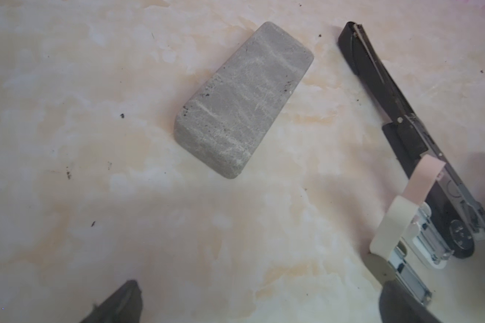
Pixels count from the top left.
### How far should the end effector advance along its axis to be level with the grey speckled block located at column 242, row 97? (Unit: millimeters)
The forward offset of the grey speckled block located at column 242, row 97 from the gripper's fingertips along the gripper's pointing direction is 150 millimeters.

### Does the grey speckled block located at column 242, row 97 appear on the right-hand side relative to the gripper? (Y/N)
N

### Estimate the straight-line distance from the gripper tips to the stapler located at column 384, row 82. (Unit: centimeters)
Measured from the fingertips, the stapler located at column 384, row 82 is 28.7 centimeters away.

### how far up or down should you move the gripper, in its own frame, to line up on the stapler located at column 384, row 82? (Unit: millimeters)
The gripper's vertical error to the stapler located at column 384, row 82, expressed in its own frame, is 25 millimeters up.

